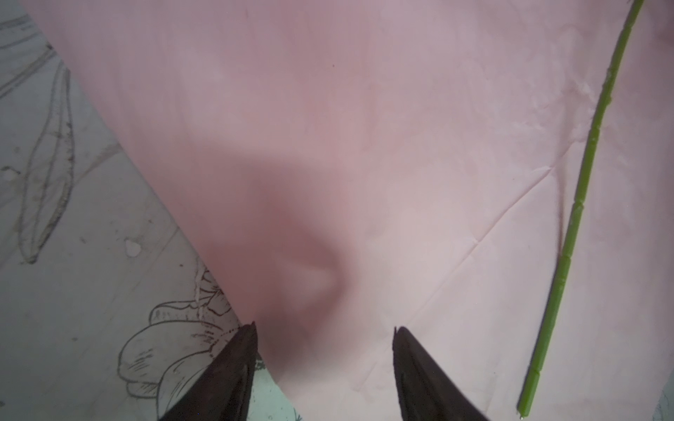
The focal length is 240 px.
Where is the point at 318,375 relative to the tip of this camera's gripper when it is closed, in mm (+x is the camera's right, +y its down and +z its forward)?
(-2, 29, 25)

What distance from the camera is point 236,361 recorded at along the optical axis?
7.5 centimetres

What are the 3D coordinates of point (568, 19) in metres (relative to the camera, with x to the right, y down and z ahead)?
(0.192, -0.135, 0.185)

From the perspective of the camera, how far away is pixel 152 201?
0.097 meters

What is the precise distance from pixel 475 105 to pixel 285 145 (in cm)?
12.6

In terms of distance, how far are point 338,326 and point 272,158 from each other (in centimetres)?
8.6

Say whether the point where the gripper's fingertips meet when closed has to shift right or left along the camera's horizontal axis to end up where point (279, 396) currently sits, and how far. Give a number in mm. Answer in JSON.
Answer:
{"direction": "left", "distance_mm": 20}

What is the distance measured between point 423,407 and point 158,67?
0.148m

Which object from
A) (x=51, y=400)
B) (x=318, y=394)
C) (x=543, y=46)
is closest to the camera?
(x=51, y=400)

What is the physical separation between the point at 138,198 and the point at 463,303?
0.590ft

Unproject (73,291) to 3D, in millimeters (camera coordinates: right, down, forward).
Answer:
(-94, 30, 88)

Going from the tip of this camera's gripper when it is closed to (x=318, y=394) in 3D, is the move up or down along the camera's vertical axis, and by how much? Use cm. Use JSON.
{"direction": "down", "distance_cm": 3.8}

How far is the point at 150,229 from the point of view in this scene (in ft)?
0.316

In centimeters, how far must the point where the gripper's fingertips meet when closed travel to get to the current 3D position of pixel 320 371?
3.7

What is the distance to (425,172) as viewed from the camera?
0.450ft

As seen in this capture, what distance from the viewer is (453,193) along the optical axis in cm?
14.4

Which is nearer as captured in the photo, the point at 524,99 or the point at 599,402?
the point at 524,99

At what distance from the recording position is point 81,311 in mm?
89

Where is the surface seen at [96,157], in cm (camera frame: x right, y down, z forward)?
(-8.7, -1.7, 9.1)

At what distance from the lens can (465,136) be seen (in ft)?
0.484

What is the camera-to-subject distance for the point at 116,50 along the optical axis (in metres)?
0.093

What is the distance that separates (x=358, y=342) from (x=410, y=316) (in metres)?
0.034

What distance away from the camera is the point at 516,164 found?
0.163m

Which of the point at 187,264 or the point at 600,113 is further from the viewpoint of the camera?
the point at 600,113

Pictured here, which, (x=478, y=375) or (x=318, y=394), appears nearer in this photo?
(x=318, y=394)

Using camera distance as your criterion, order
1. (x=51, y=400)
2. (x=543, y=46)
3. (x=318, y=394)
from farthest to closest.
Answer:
(x=543, y=46) > (x=318, y=394) > (x=51, y=400)

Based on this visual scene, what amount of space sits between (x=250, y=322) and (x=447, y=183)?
5.10 inches
